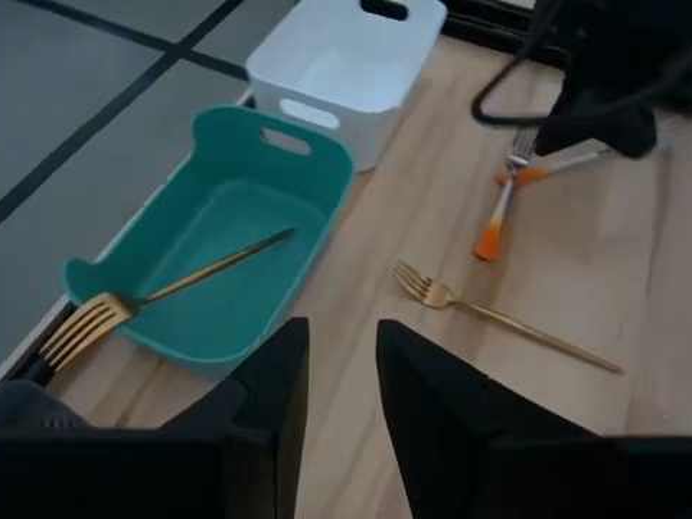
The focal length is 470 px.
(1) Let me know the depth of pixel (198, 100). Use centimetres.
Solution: 172.1cm
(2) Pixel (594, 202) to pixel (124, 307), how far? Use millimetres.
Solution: 422mm
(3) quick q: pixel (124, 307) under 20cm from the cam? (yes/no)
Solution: no
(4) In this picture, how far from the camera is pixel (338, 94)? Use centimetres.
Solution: 51.2cm
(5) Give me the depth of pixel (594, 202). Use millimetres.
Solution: 461mm
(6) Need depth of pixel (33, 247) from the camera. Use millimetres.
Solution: 1313mm
